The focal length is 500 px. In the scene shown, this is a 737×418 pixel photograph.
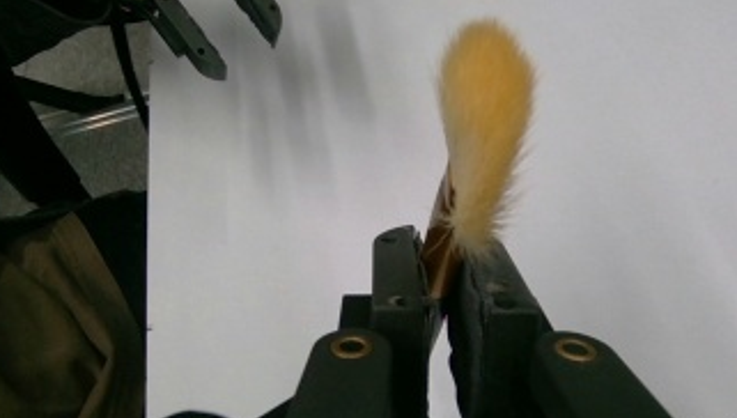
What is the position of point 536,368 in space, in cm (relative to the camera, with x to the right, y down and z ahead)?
(2.4, 2.3, 6.9)

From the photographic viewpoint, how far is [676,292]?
0.219 metres

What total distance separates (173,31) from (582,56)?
0.744 ft

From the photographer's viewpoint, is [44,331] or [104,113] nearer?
[44,331]

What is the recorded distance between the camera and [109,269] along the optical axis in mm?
398

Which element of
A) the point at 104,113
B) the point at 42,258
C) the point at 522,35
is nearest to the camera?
the point at 522,35

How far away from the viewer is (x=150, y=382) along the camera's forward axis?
0.247 m

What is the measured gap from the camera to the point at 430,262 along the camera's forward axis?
9.9 cm

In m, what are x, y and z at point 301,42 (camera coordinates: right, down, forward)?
(-0.046, -0.115, 0.351)

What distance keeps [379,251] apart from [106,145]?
128.7 cm

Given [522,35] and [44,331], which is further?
[44,331]

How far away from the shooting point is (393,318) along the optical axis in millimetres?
79

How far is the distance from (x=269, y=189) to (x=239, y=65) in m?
0.110

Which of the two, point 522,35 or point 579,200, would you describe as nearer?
point 579,200

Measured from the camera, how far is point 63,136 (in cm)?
125.3

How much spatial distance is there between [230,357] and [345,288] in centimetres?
6.6

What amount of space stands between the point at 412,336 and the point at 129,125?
1.316m

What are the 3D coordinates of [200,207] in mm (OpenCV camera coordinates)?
(-98, 0, 296)

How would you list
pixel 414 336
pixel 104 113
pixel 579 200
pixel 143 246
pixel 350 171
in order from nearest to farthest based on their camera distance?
pixel 414 336 < pixel 579 200 < pixel 350 171 < pixel 143 246 < pixel 104 113

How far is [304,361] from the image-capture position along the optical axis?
0.237 metres

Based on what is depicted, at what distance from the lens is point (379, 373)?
0.067m

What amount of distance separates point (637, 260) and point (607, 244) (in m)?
0.015

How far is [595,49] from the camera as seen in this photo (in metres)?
0.299
